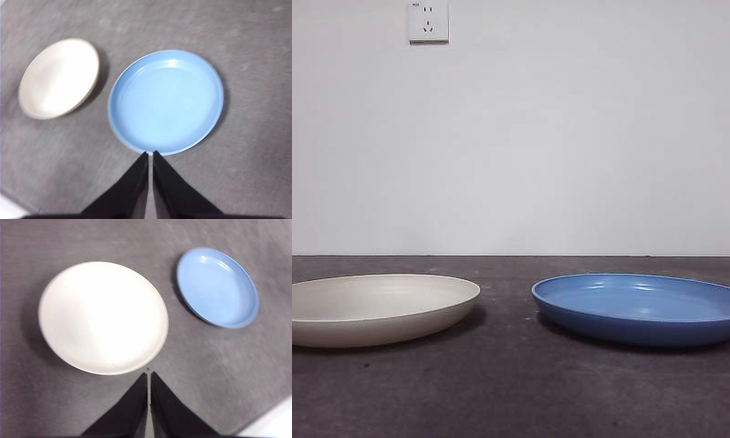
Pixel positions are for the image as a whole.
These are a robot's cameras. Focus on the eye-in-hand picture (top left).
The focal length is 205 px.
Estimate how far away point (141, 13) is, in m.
0.488
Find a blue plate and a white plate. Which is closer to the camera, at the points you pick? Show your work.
Blue plate: at (166, 100), depth ≈ 37.2 cm
White plate: at (58, 78), depth ≈ 47.7 cm
Compare the depths: 37.2 < 47.7
Answer: blue plate
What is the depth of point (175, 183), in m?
0.084
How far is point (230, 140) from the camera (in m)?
0.318
